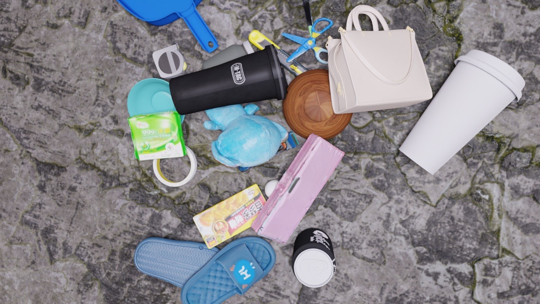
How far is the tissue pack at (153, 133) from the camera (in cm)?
80.2
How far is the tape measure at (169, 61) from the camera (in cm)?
83.6
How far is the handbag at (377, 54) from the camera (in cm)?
73.2
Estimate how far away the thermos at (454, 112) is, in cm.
73.2
